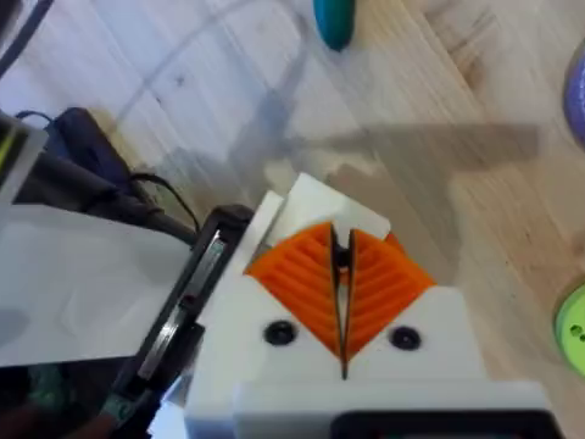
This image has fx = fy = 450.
viewer distance to pixel <287, 187>: 0.40 m.
pixel <113, 126> rearward offset from pixel <542, 205>: 0.07 m.
distance between pixel <287, 187> and pixel <542, 205>: 0.22 m.
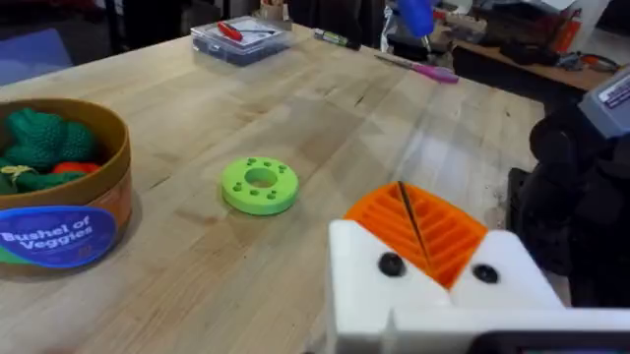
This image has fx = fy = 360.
viewer distance to pixel <335, 198>: 0.44 m.
pixel <399, 149> rearward offset from pixel <154, 200>: 0.18 m.
distance between pixel <93, 338> and pixel <617, 59>: 2.62 m.
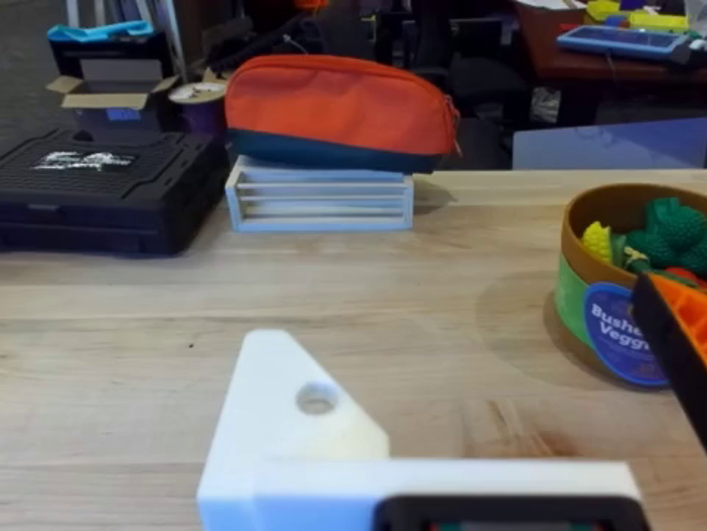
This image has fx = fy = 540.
viewer distance to pixel <174, 124>: 3.01 m.
pixel <158, 22> rearward offset from pixel <504, 347>: 2.68 m.
distance between pixel <573, 288> and pixel <167, 99>: 2.97 m.
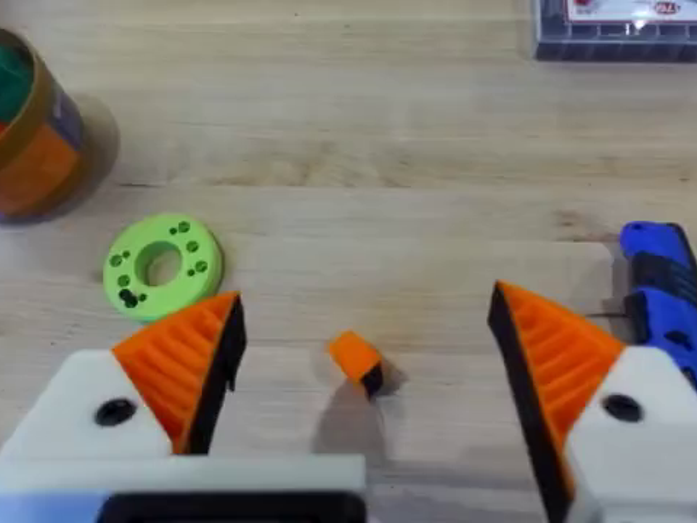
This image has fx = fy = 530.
viewer distance to pixel <596, 208>: 0.42 m.
pixel <166, 37> rearward offset from pixel <53, 177>: 0.09 m.
distance between pixel <596, 208> and pixel <581, 163>: 0.04 m.
